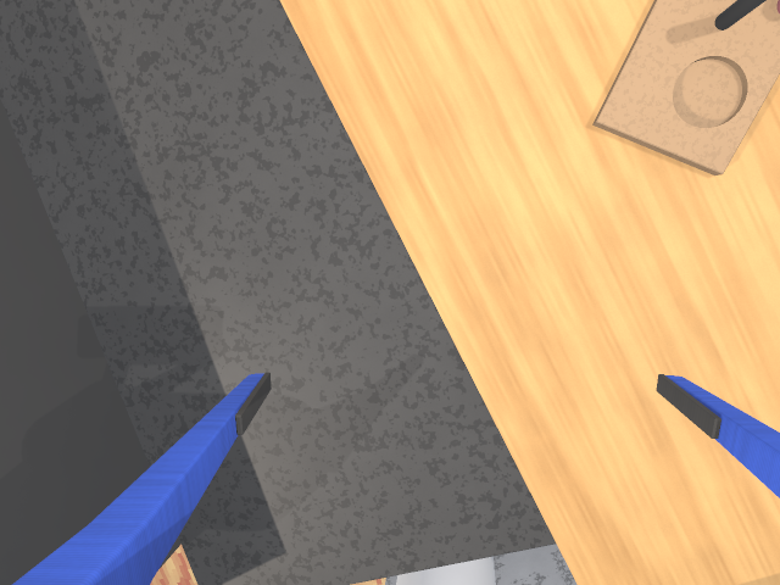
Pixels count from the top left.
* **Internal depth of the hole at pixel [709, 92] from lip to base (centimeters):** 0.5 centimetres
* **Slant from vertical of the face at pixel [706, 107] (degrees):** 90 degrees
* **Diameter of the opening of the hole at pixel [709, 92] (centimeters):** 3.4 centimetres
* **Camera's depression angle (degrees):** 78 degrees
